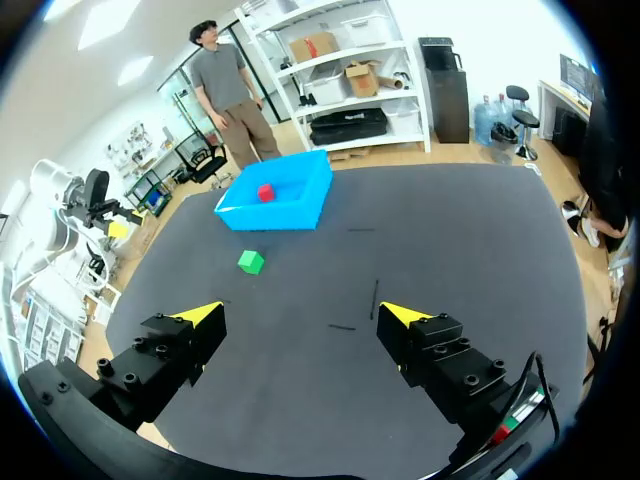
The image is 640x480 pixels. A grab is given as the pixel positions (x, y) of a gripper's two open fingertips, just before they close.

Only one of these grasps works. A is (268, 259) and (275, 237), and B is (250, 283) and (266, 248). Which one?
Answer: B

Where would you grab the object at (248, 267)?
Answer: [[238, 270], [269, 255]]

